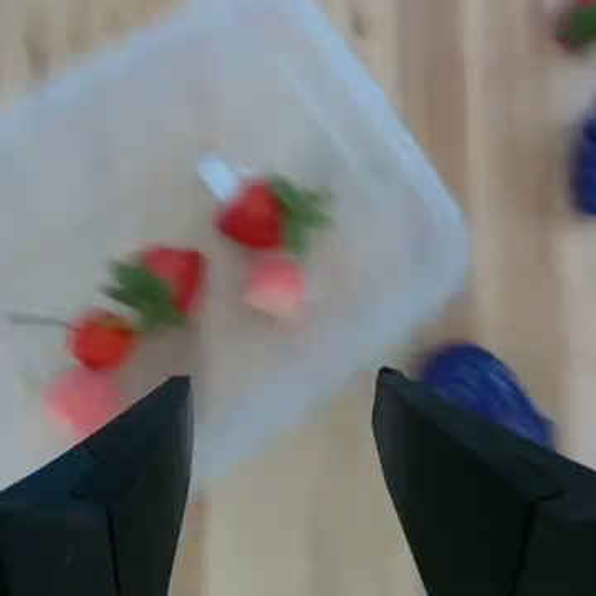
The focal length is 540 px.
Query: How far forward is the small strawberry located at (275, 295), measured from the fingertips along where the gripper points? In m, please. No need to be exact. Tell me briefly.
Result: 0.11 m in the pointing direction.
